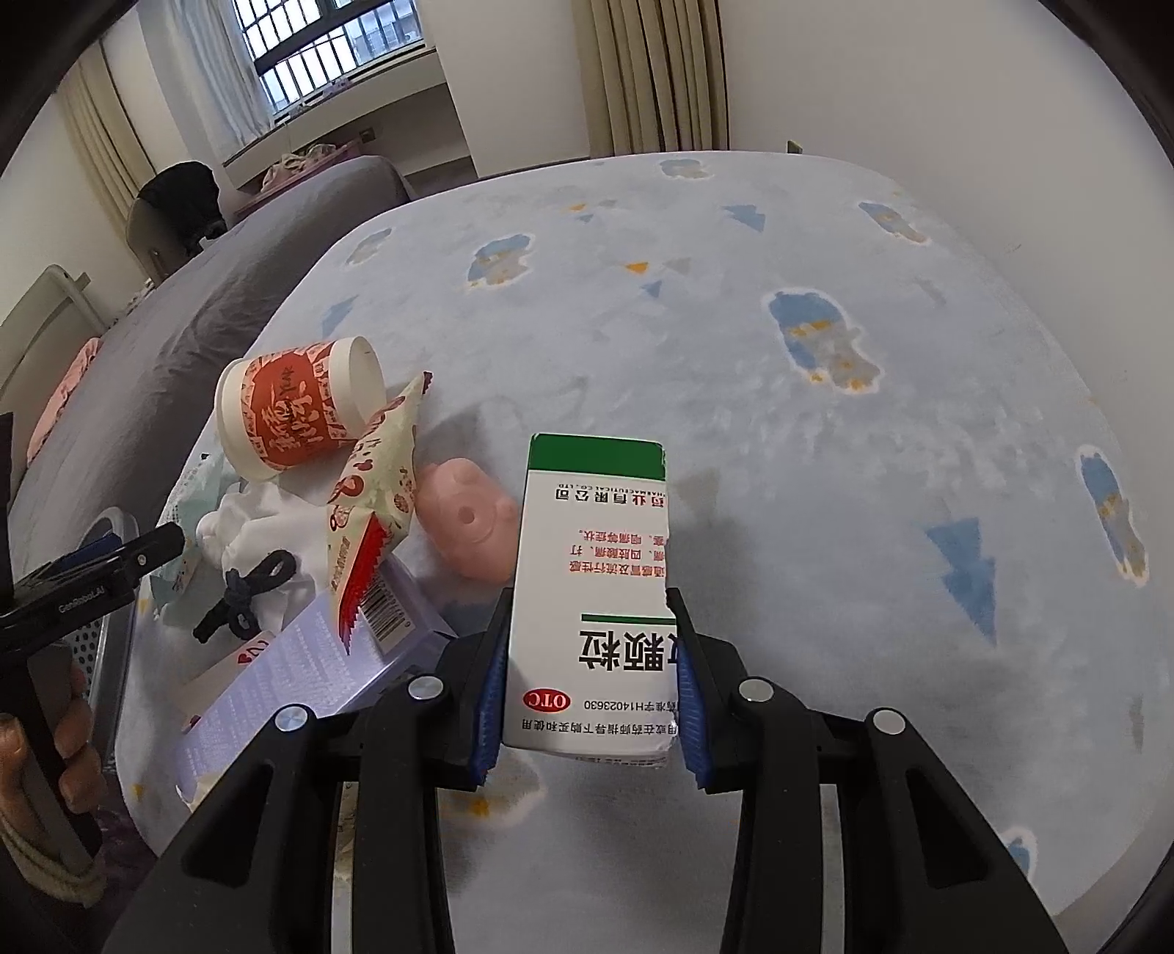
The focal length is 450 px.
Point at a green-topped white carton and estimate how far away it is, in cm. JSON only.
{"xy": [593, 627], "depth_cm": 9.8}
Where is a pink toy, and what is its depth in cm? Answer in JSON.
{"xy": [467, 514], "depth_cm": 15.1}
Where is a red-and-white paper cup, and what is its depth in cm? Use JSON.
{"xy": [291, 405], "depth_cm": 17.8}
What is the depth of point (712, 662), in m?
0.086
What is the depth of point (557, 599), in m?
0.101
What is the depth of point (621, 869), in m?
0.108
